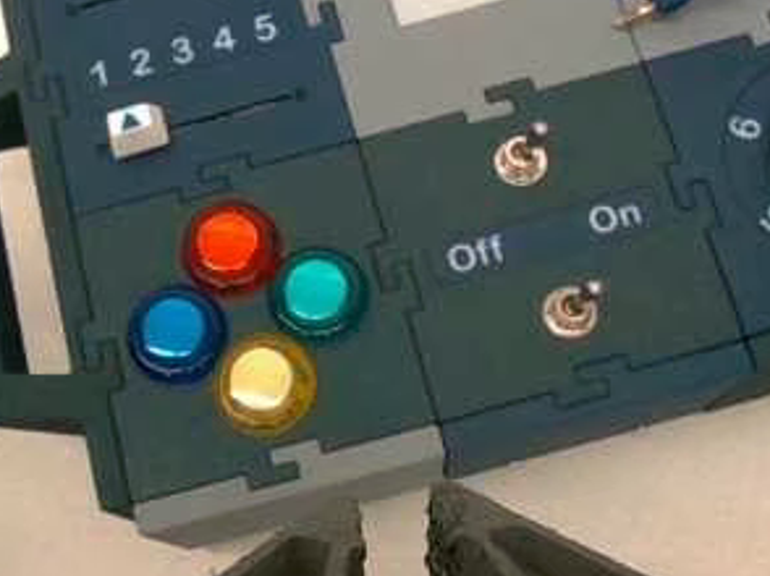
For the longest reach from an image edge to the yellow button seen at (x=265, y=383), should the arm enter from the left or right edge?
a) right b) left
a

Which side should I shove the yellow button seen at (x=265, y=383) from, right or left, so it slides out of the frame across the more distant side edge?
a) left b) right
a

